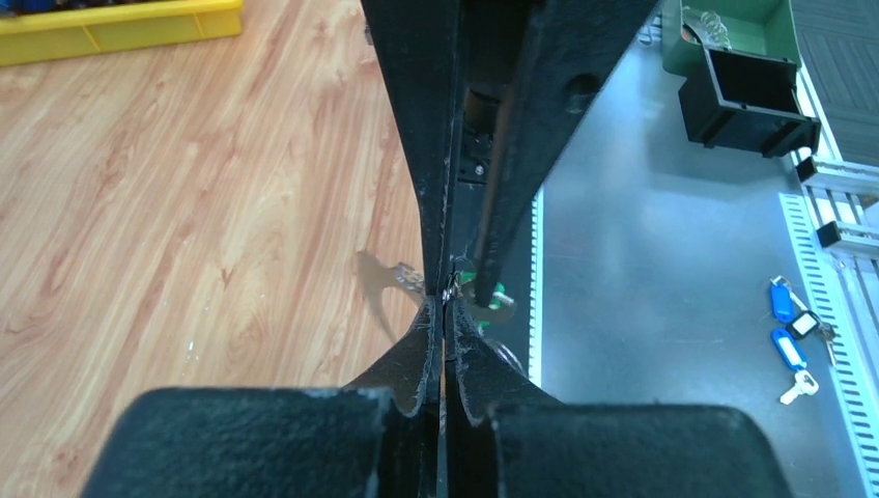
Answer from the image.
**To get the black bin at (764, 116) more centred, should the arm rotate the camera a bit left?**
no

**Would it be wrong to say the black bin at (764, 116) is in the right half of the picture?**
no

